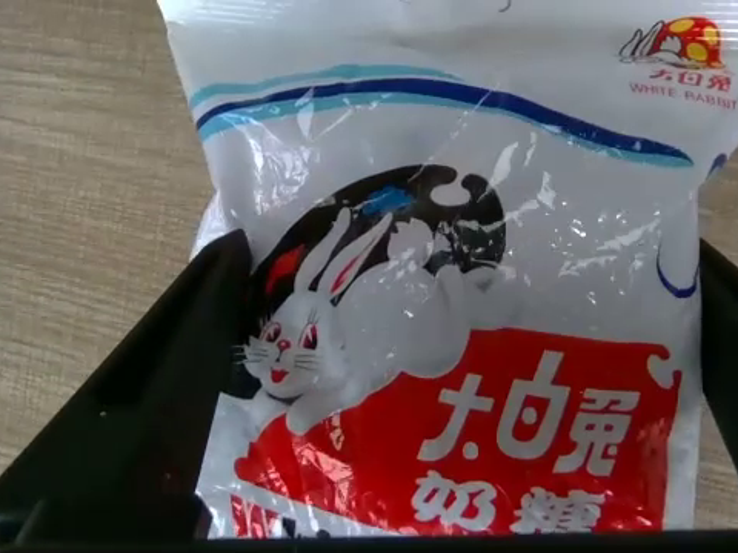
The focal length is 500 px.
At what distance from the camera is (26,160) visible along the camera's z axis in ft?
0.523

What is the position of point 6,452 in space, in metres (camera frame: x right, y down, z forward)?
(-0.113, 0.055, 0.166)

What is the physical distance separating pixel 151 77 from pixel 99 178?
3.3 centimetres

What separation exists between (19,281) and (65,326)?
0.021 metres

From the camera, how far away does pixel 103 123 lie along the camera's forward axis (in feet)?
0.497

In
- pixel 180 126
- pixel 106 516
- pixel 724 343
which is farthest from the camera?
pixel 180 126

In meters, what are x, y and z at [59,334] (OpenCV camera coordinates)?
(-0.093, 0.017, 0.159)

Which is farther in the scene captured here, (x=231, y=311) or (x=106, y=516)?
(x=231, y=311)

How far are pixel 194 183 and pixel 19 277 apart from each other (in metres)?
0.066

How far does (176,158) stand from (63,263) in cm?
4.8

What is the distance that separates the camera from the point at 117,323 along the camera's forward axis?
0.154 meters

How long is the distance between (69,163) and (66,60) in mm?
30

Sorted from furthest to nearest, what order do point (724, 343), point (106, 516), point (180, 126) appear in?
point (180, 126) > point (724, 343) > point (106, 516)

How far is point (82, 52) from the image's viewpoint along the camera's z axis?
152mm

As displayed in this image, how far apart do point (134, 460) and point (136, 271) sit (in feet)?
0.304

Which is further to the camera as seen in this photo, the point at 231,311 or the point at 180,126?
the point at 180,126

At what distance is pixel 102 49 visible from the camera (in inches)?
5.92

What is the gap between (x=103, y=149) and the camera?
15.2 cm

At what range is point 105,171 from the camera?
152 mm

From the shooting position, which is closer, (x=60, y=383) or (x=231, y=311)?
(x=231, y=311)

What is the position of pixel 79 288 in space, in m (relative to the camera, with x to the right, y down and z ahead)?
(-0.086, 0.003, 0.157)

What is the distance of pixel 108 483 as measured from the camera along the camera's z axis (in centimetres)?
6.5

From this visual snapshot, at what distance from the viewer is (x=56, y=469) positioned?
0.220ft
